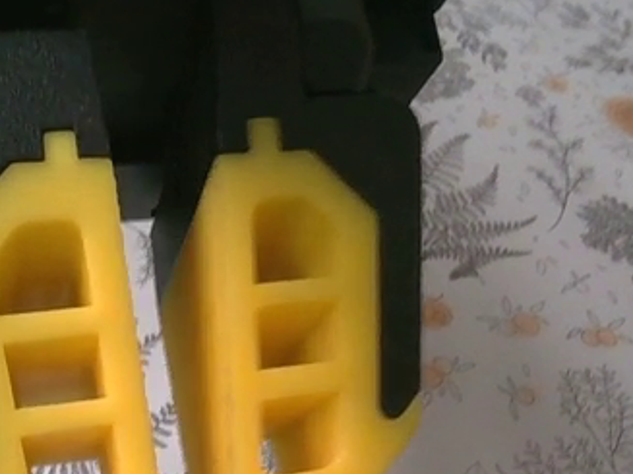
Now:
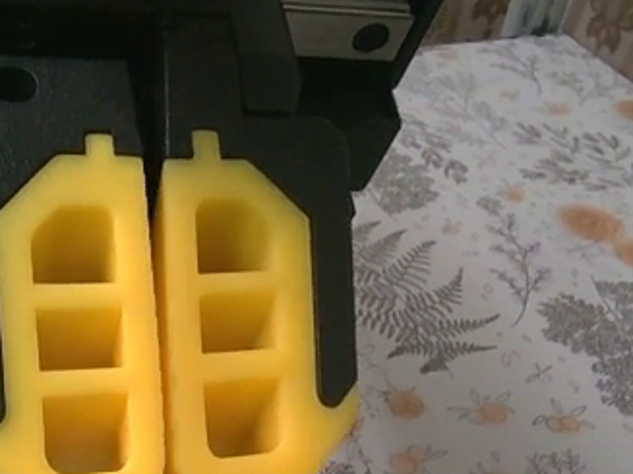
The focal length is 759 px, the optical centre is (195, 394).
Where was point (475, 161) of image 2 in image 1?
[515, 46]
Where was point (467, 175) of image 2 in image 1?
[506, 61]
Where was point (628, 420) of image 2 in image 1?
out of view
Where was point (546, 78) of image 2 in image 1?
out of view
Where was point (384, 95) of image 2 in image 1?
moved
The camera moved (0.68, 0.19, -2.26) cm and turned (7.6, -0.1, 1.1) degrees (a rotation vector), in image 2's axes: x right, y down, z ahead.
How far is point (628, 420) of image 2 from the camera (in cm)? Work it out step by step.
In image 1: out of view, so can't triangulate
Estimated depth ≈ 37.8 cm
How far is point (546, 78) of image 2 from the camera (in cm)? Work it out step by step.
In image 1: out of view, so can't triangulate
Estimated depth ≈ 63.9 cm
